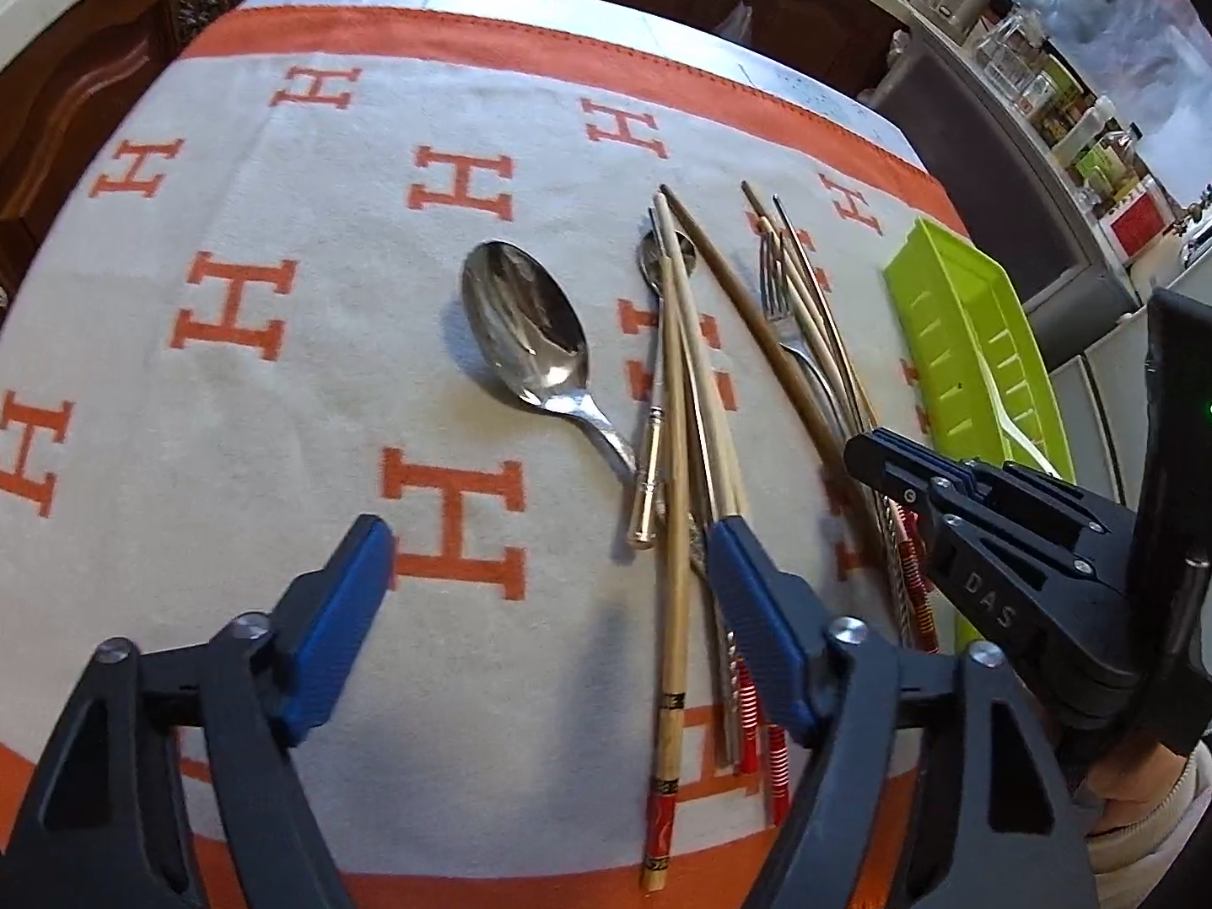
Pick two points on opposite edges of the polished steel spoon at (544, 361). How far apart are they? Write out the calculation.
Actual span: about 3.2 cm
Opposite edges: (500, 381), (586, 343)
Span in pixels = sqrt((586 - 500)^2 + (381 - 343)^2) = 94 px
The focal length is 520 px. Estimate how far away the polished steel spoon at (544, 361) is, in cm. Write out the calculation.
Distance from the camera = focal length * actual span / span in pixels = 520 * 3.2 / 94 = 17.7 cm
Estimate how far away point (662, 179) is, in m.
0.253
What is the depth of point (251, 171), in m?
0.197
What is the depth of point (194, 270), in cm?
17.0
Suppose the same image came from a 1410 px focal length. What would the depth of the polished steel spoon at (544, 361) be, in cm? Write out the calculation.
Distance from the camera = focal length * actual span / span in pixels = 1410 * 3.2 / 94 = 48.0 cm
